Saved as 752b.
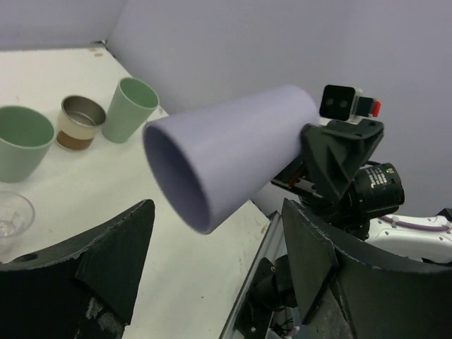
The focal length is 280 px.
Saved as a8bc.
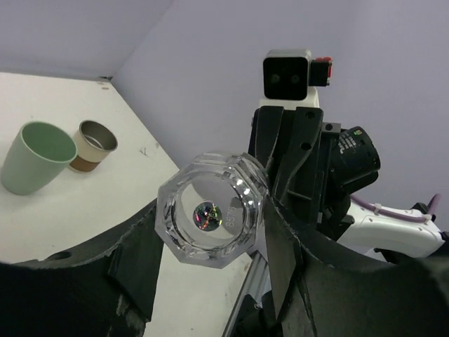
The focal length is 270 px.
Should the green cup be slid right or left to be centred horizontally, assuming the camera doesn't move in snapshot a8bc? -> right
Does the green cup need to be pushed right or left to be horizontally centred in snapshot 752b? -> right
